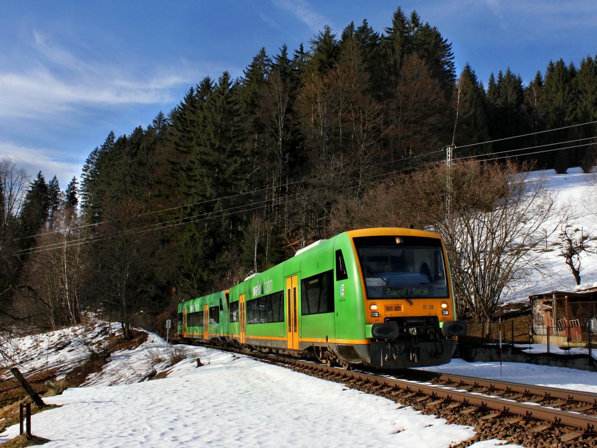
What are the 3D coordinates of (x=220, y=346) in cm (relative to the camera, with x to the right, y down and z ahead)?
(-431, 681, 2839)

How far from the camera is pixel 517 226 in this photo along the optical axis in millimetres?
23412

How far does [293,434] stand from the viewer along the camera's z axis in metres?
7.21

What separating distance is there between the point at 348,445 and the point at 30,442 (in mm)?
5110

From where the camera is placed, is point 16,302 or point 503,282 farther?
point 16,302

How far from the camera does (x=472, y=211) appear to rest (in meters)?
22.4

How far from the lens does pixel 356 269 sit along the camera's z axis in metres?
10.8

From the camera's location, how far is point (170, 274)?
1967 inches

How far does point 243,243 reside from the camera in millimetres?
44966

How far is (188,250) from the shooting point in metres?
46.0

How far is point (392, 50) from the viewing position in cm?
5797

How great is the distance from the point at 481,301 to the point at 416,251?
12.3 m

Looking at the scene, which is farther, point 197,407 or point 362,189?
point 362,189

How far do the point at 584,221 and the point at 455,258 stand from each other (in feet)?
84.4

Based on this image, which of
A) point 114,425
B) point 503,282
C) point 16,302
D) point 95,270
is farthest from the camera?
point 95,270

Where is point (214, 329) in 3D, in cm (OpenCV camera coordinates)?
(-461, 583, 2820)

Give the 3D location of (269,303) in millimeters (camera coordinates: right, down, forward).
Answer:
(-990, 2738, 17562)

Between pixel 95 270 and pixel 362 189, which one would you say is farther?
pixel 95 270

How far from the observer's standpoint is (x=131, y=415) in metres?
9.18

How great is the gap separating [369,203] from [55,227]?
37280mm

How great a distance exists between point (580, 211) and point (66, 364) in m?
41.6

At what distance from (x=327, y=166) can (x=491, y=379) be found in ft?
94.0

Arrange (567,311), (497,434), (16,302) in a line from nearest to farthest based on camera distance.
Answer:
(497,434), (567,311), (16,302)
